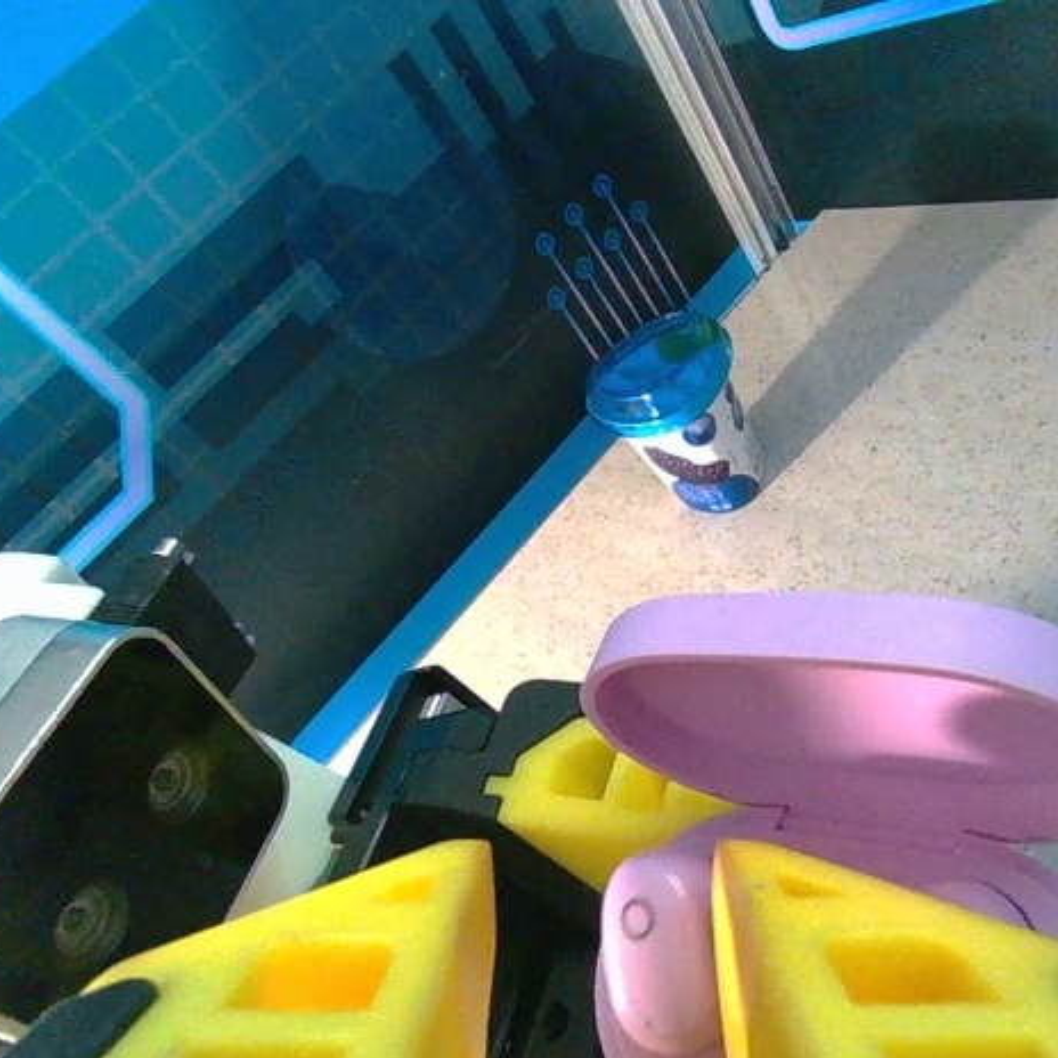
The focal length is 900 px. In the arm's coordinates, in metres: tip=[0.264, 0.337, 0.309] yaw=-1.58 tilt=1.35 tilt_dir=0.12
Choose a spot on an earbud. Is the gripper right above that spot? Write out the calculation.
Earbud: at (660, 970)
Where the gripper would land: (655, 934)
Error right in the picture ≈ -0.001 m
Error up in the picture ≈ -0.003 m
Picture right, in the arm's axes = (cos(yaw), sin(yaw)) = (cos(-1.58), sin(-1.58)) = (-0.009, -1.000)
Picture up, in the arm's axes = (-sin(yaw), cos(yaw)) = (1.000, -0.009)
Move = error right × picture right + error up × picture up = -0.001 × (-0.009, -1.000) + (-0.003) × (1.000, -0.009) = (-0.003, 0.001) m
Goal = tip + move = (0.264, 0.337) + (-0.003, 0.001) = (0.261, 0.338) m
Length of the move = √((-0.003)² + 0.001²) = 0.003 m
Lined up (within 0.02 m)? 0.003 < 0.02, so yes
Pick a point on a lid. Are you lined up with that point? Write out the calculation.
Lid: at (917, 712)
Where the gripper would land: (655, 934)
Error right in the picture ≈ 0.035 m
Error up in the picture ≈ 0.015 m
Picture right, in the arm's axes = (cos(yaw), sin(yaw)) = (cos(-1.58), sin(-1.58)) = (-0.009, -1.000)
Picture up, in the arm's axes = (-sin(yaw), cos(yaw)) = (1.000, -0.009)
Move = error right × picture right + error up × picture up = 0.035 × (-0.009, -1.000) + 0.015 × (1.000, -0.009) = (0.015, -0.035) m
Goal = tip + move = (0.264, 0.337) + (0.015, -0.035) = (0.279, 0.302) m
Length of the move = √(0.015² + (-0.035)²) = 0.038 m
Lined up (within 0.02 m)? 0.038 ≥ 0.02, so no
